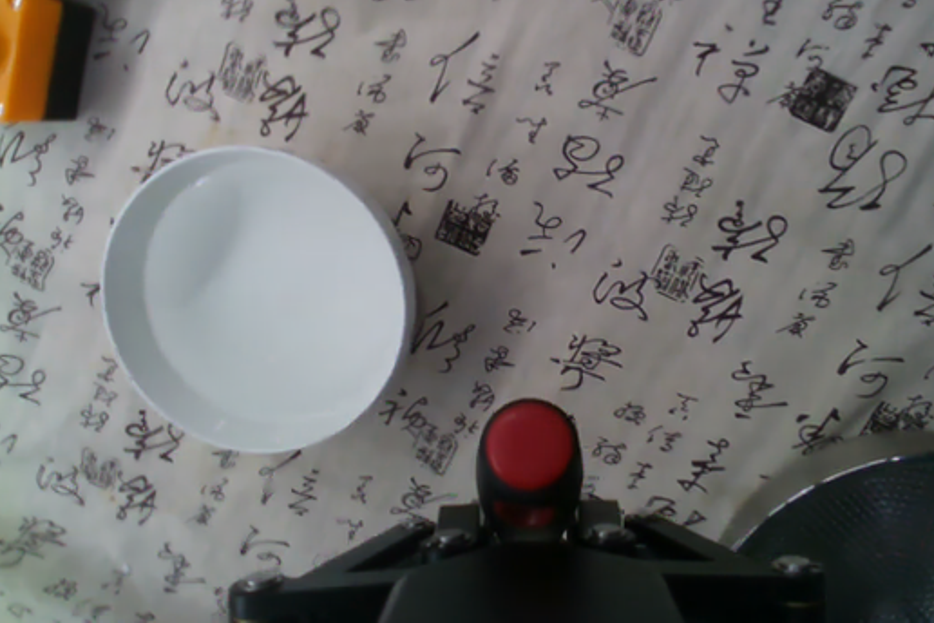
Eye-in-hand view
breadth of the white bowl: 179 mm.
